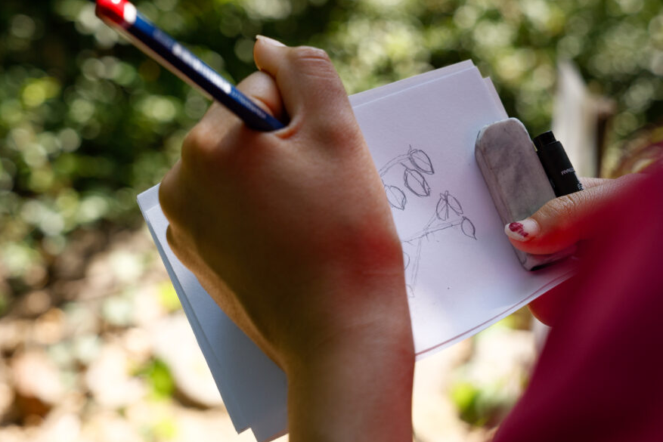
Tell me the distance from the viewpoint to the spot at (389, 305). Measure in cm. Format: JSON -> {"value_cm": 23.5}
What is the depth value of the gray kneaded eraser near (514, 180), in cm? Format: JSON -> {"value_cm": 29.5}
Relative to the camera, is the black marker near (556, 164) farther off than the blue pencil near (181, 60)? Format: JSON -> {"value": true}
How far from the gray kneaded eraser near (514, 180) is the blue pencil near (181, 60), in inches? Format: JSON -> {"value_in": 5.7}
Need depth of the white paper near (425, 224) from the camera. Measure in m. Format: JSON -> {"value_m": 0.297}
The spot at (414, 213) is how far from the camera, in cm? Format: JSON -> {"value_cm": 29.8}
